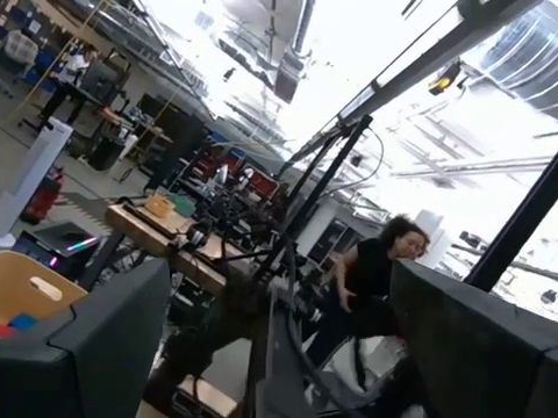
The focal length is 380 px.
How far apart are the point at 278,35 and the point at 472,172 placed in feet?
8.20

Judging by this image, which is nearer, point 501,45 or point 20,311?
point 20,311

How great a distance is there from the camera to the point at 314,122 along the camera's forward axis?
4716mm

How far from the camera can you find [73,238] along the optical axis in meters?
1.86

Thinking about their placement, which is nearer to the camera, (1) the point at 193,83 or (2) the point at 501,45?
(2) the point at 501,45

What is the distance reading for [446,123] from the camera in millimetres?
3606

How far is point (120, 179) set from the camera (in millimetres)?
4908

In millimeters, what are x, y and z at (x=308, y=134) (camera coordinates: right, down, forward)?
(357, -931, 4731)

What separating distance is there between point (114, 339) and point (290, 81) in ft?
15.45

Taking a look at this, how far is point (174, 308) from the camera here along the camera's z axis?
279.1 cm

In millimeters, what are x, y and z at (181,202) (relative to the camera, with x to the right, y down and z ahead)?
(-702, -47, 2669)

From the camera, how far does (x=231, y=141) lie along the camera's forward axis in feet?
15.60

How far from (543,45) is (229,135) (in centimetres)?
331.1

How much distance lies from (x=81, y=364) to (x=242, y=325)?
1.600 ft

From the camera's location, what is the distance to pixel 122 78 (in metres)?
4.74

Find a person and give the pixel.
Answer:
[386,267]

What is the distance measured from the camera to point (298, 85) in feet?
14.43

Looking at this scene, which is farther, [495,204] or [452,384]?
[495,204]
